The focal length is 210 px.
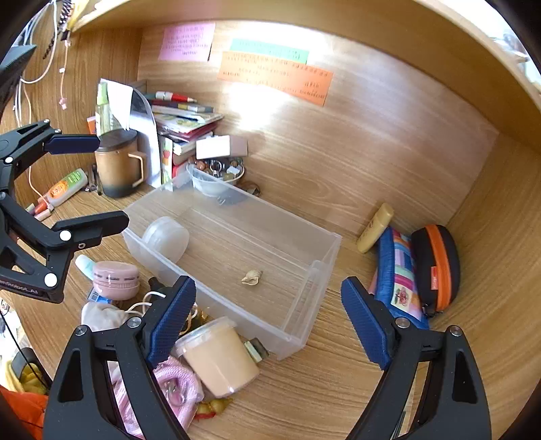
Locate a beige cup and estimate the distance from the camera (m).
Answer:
(216, 355), 0.150 m

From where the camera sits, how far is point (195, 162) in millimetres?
361

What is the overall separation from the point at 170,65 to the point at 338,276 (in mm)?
549

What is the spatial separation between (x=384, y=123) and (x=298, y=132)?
0.153 metres

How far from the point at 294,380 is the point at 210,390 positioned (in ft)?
0.330

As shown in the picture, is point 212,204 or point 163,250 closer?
point 163,250

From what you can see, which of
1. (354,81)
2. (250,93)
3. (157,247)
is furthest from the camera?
(250,93)

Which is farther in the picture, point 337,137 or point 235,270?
point 337,137

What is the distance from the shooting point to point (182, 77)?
0.340 meters

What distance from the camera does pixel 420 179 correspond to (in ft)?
0.955

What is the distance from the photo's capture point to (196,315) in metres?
0.194

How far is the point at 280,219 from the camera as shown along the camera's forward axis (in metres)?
0.296

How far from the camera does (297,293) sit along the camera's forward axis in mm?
282

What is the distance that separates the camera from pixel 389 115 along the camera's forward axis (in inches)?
10.22

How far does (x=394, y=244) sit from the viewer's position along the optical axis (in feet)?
0.999

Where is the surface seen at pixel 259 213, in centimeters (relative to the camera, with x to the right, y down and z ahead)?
(-1.0, -1.8, 30.6)

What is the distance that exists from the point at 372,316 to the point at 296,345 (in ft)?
0.369

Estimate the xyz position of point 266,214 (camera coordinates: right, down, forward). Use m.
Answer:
(0.000, -0.016, 0.302)
